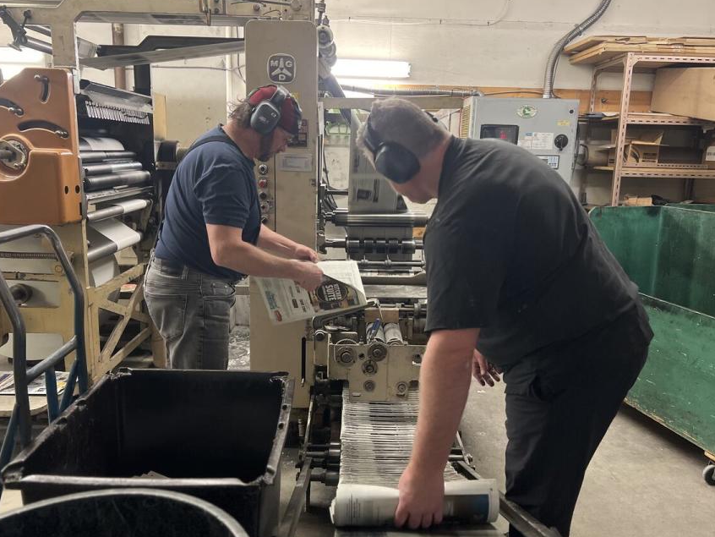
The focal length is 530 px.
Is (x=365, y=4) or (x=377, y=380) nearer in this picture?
(x=377, y=380)

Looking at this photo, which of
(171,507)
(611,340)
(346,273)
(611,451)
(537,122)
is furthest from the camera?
(537,122)

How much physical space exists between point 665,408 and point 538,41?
3.17 m

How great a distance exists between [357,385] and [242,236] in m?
0.74

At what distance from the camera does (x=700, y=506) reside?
2086mm

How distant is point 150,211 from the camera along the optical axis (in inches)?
128

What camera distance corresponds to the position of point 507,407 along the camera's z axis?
131 centimetres

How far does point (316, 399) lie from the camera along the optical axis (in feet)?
7.12

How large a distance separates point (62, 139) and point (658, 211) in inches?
116

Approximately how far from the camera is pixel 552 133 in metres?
3.92

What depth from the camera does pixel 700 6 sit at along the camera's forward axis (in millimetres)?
4369

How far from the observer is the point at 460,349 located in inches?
39.3

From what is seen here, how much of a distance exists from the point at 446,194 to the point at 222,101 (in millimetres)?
3564

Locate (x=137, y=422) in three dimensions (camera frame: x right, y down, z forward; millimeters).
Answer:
(-585, 409, 1404)

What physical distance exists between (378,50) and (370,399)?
127 inches

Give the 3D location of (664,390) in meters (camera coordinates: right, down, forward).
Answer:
(1.47, 0.58, 2.51)

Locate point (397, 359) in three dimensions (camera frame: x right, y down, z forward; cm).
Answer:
(16, 36, 208)

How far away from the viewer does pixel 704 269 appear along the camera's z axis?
2698 mm

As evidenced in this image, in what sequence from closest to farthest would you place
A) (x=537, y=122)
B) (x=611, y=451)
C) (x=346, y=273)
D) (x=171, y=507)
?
(x=171, y=507) → (x=346, y=273) → (x=611, y=451) → (x=537, y=122)

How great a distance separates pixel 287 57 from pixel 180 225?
92cm

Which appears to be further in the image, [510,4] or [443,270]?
[510,4]

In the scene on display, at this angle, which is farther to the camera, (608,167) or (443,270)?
(608,167)

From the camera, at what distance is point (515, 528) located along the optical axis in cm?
115
